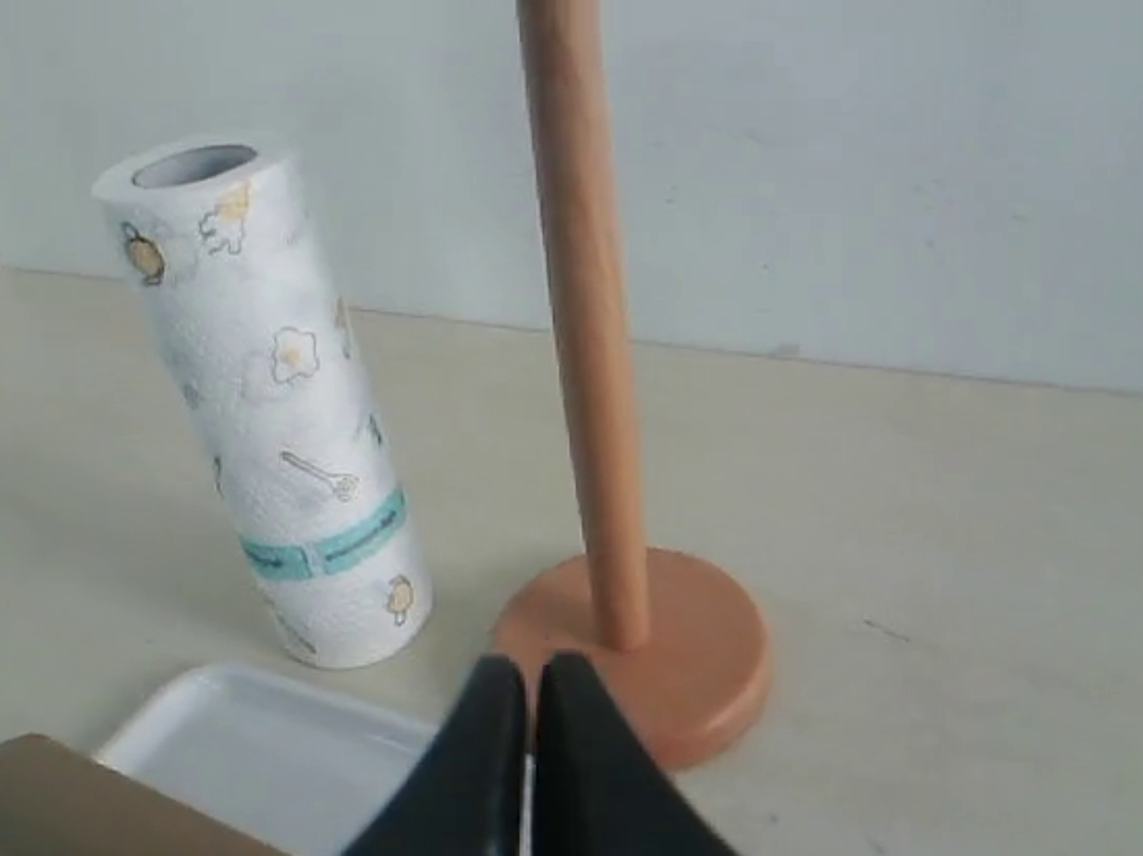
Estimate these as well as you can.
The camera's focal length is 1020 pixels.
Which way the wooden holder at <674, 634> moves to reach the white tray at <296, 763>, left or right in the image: left.
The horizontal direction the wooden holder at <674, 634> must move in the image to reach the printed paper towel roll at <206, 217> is left.
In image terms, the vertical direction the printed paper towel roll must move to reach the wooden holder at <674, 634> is down.
